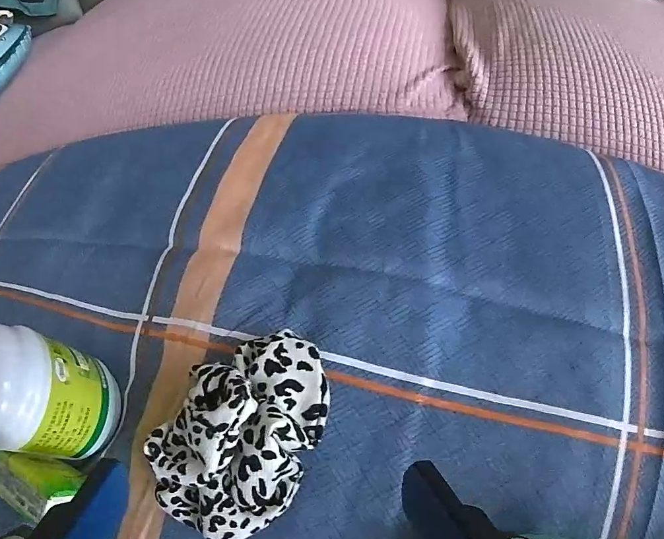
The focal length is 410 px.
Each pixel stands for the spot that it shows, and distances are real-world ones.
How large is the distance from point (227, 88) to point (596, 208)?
271 millimetres

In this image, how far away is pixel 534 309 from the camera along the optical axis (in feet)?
0.524

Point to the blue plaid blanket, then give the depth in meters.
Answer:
[452,283], 0.171 meters

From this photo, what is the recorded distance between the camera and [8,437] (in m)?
0.113

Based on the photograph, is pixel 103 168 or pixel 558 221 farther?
pixel 103 168

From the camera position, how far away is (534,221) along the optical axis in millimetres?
180

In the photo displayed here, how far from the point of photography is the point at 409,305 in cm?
16.9

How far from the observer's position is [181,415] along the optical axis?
129mm

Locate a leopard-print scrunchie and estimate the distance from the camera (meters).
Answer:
(243, 433), 0.124 meters

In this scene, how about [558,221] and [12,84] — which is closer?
[558,221]

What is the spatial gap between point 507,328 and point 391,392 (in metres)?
0.056

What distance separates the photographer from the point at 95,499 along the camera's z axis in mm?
72

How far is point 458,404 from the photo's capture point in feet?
0.481

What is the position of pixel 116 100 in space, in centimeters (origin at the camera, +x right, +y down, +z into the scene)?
(-19.6, -17.6, 33.2)

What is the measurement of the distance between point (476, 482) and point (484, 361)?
1.87 inches

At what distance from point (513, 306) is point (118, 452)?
19.3 cm

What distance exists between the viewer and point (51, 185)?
274 millimetres

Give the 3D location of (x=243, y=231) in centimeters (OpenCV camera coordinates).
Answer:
(-4.4, -2.0, 20.2)
